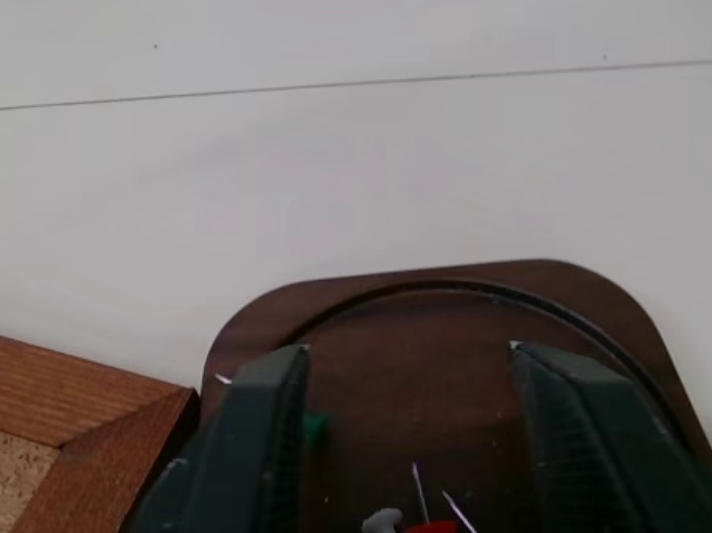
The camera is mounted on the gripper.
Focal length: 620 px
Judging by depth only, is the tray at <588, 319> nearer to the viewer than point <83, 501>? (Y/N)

N

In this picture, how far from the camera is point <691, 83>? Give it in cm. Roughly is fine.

20 centimetres

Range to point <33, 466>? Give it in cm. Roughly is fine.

11 centimetres

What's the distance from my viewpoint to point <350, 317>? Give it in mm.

134 millimetres

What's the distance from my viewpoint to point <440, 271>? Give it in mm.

143 millimetres

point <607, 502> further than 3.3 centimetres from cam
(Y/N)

Y

